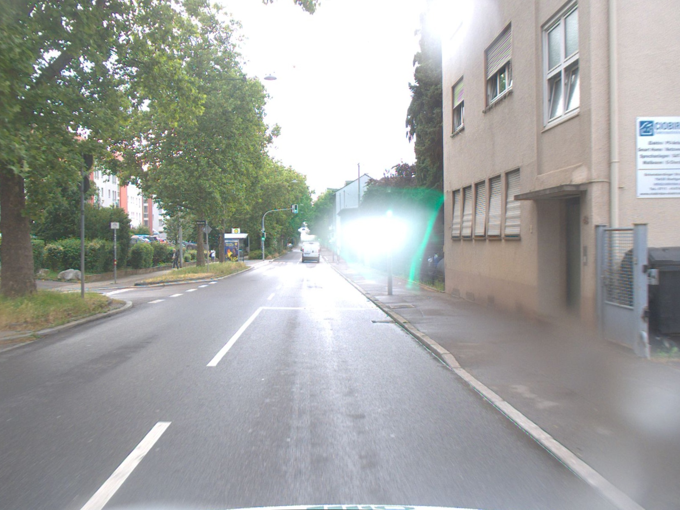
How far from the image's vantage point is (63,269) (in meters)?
38.2

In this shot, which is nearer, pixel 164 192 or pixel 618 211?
pixel 618 211

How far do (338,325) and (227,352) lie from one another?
171 inches

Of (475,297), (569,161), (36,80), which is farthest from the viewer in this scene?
(475,297)

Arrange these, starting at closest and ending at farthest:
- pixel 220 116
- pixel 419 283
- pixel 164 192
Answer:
pixel 419 283
pixel 164 192
pixel 220 116

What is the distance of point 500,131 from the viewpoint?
16.0 metres

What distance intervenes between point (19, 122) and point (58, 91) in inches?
94.4

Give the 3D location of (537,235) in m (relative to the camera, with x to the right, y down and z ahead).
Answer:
(3.90, -0.37, 13.65)

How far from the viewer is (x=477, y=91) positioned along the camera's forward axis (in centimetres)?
1834

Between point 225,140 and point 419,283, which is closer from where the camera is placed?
point 419,283

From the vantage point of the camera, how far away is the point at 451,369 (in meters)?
9.17

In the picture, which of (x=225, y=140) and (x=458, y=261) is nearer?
(x=458, y=261)

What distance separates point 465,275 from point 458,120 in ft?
15.4

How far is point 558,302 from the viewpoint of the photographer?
13382 millimetres

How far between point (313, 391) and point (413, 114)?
977 inches

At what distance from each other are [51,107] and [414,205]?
19138 millimetres

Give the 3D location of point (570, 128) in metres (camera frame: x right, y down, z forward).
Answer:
(3.96, -2.08, 11.91)

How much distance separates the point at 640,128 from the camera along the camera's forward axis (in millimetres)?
10778

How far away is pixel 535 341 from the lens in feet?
36.0

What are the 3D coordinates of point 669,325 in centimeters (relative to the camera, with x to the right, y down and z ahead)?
(466, 96, 984)

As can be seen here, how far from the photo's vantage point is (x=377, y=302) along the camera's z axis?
20044mm

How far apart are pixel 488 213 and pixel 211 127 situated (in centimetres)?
2407

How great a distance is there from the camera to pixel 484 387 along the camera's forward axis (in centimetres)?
790
